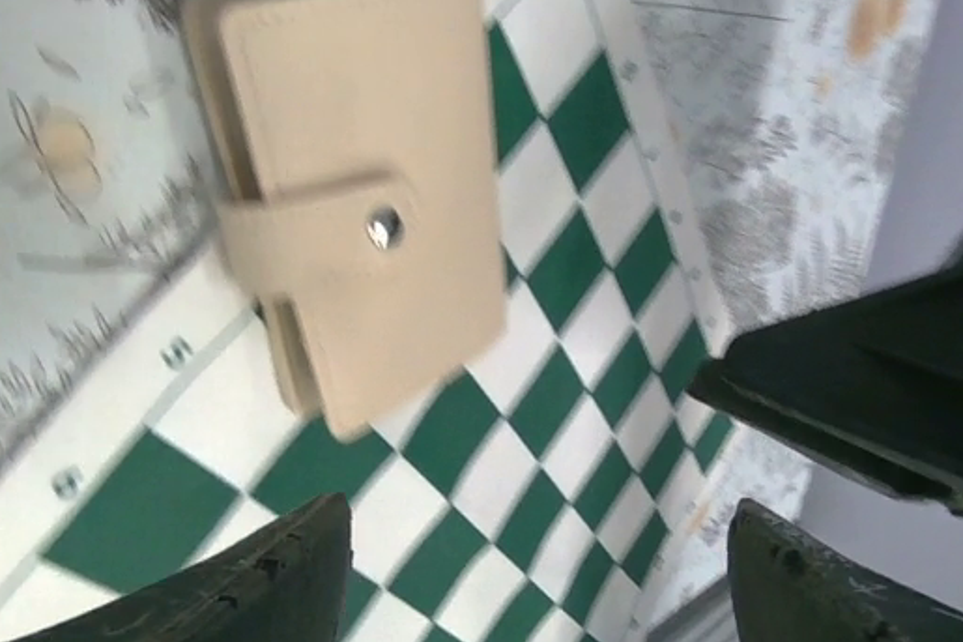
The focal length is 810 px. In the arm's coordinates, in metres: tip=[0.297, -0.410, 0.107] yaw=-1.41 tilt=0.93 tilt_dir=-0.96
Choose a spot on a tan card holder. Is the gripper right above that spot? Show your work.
Tan card holder: at (339, 60)
Going straight down, the gripper lands at: (239, 362)
Gap right in the picture: about 0.027 m
Gap up in the picture: about 0.069 m
Picture right, in the arm's axes = (cos(yaw), sin(yaw)) = (cos(-1.41), sin(-1.41)) = (0.160, -0.987)
Picture up, in the arm's axes = (-sin(yaw), cos(yaw)) = (0.987, 0.160)
Move = gap right * picture right + gap up * picture up = 0.027 * (0.160, -0.987) + 0.069 * (0.987, 0.160) = (0.072, -0.016) m
New position = tip + move = (0.297, -0.410) + (0.072, -0.016) = (0.369, -0.426) m
Length of the move = sqrt(0.072^2 + (-0.016)^2) = 0.074 m
Lined up (within 0.02 m)? 0.074 >= 0.02, so no
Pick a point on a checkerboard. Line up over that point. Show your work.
Checkerboard: at (526, 485)
Going straight down, the gripper lands at: (239, 362)
Gap right in the picture: about 0.109 m
Gap up in the picture: about -0.096 m
Picture right, in the arm's axes = (cos(yaw), sin(yaw)) = (cos(-1.41), sin(-1.41)) = (0.160, -0.987)
Picture up, in the arm's axes = (-sin(yaw), cos(yaw)) = (0.987, 0.160)
Move = gap right * picture right + gap up * picture up = 0.109 * (0.160, -0.987) + (-0.096) * (0.987, 0.160) = (-0.077, -0.123) m
New position = tip + move = (0.297, -0.410) + (-0.077, -0.123) = (0.220, -0.533) m
Length of the move = sqrt((-0.077)^2 + (-0.123)^2) = 0.145 m
Already lined up (within 0.02 m)? 0.145 >= 0.02, so no
